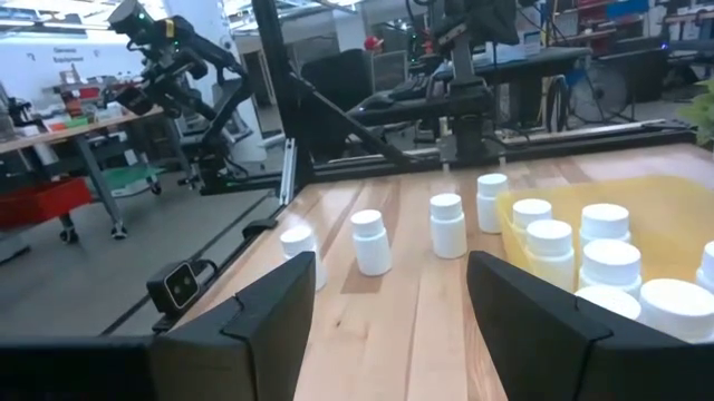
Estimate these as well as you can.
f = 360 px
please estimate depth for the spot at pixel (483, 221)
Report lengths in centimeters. The depth is 47.2 cm.
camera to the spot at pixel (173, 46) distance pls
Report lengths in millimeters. Maybe 758 mm.
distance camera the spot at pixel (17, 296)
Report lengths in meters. 2.197 m or so.
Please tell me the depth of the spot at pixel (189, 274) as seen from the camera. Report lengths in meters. Approximately 0.440 m.
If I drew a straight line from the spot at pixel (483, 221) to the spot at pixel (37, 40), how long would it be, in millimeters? Around 4691 mm.
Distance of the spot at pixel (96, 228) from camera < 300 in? Yes
